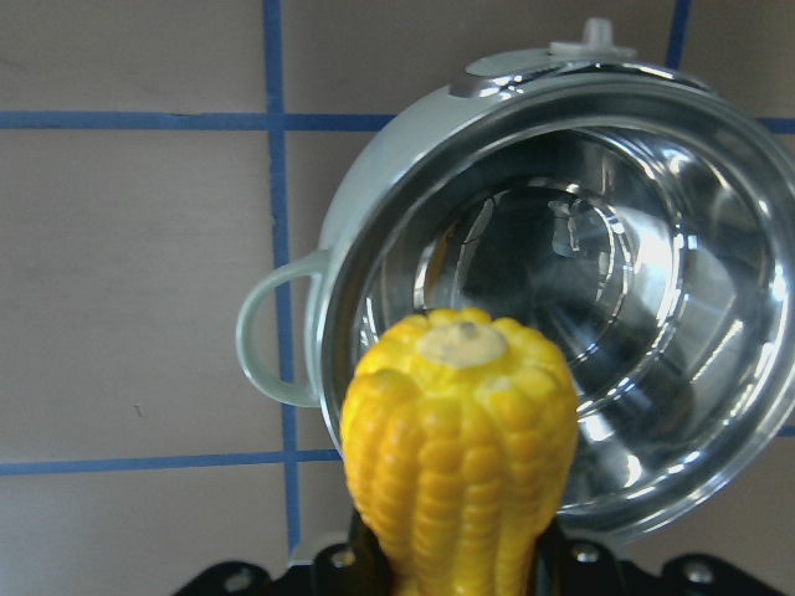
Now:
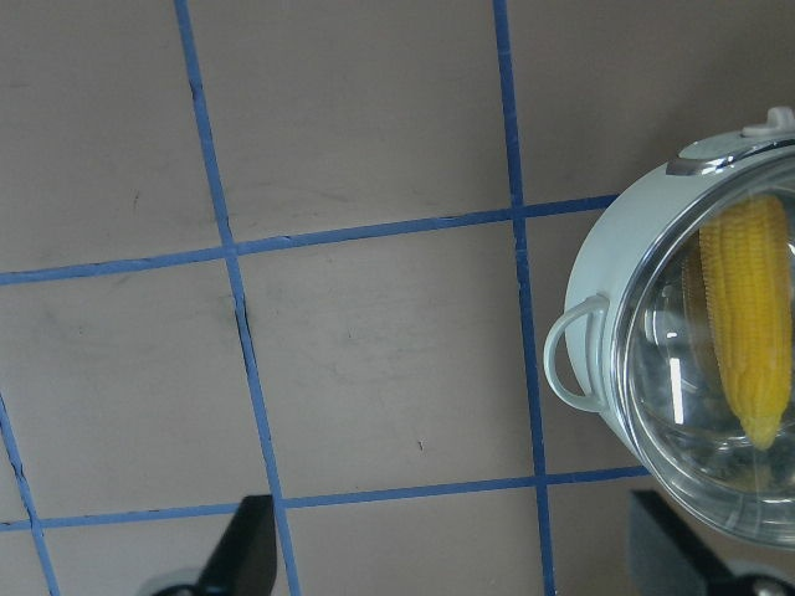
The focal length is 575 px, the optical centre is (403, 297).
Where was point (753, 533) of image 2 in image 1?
hidden
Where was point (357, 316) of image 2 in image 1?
[45, 236]
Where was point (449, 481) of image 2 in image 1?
[176, 453]
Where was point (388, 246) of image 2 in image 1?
[89, 143]
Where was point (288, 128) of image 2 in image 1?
out of view
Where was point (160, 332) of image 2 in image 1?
out of view
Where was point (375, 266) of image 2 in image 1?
[71, 169]
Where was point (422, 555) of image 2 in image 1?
[143, 535]
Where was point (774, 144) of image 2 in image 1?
[574, 68]
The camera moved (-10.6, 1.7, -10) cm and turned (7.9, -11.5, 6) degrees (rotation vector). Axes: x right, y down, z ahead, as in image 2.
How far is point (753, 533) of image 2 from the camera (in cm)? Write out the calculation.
In image 1: hidden, so can't triangulate
Estimated depth ≈ 37.8 cm
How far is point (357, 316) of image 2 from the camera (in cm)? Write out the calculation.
In image 1: (45, 236)
Lens distortion: small
With the camera's turn undone = (45, 236) rotated by (-7.9, 11.5, -6) degrees = (189, 346)
Parallax in x = 189 - 357 = -168 px
Pixels from centre = 189 - 403 = -214 px
Depth = (focal length · move right - pixels from centre · move ahead) / parallax = (575 · (-10.6) - (-214) · (-10)) / (-168) = (-6095 - 2140) / (-168) = -8235 / (-168) = 49.0 cm
